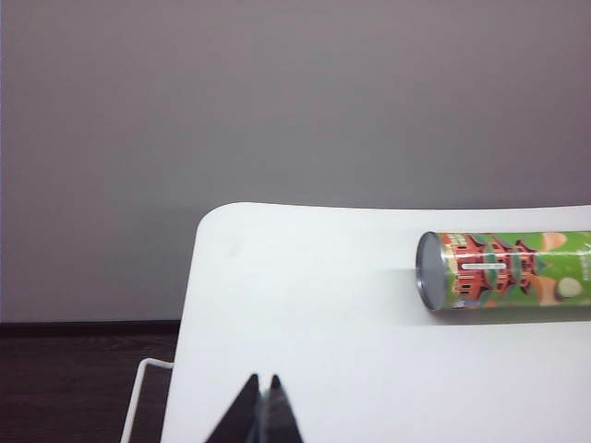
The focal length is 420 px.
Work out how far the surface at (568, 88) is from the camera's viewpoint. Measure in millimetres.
778 mm
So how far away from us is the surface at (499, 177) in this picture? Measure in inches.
35.5 in
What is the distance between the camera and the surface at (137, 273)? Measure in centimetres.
101.7 cm
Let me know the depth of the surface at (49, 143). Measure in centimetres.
79.2 cm
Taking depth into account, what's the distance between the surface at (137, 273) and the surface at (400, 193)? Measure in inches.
25.6 in
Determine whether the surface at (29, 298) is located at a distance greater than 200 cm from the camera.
no
